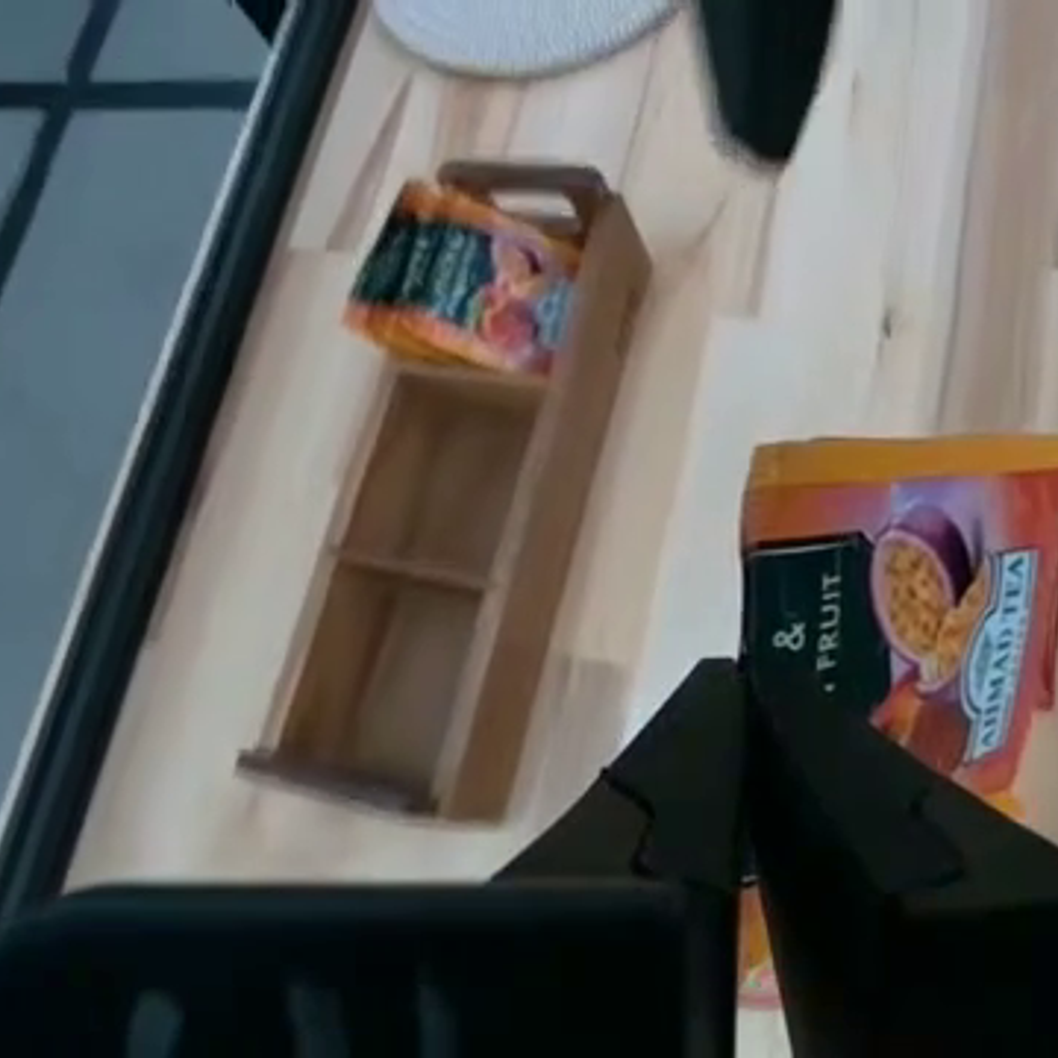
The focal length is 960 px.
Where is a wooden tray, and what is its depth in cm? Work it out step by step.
Location: (404, 730)
Endpoints: (368, 456), (581, 515)
Size in the image = sqrt((581 - 368)**2 + (515 - 456)**2) = 221 px
Physical size ~ 8.4 cm
Distance from the camera = focal length * physical size / size in the image = 960 * 8.4 / 221 = 36.5 cm
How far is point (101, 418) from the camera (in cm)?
164.6
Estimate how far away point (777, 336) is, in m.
0.387
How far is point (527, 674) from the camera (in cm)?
35.7
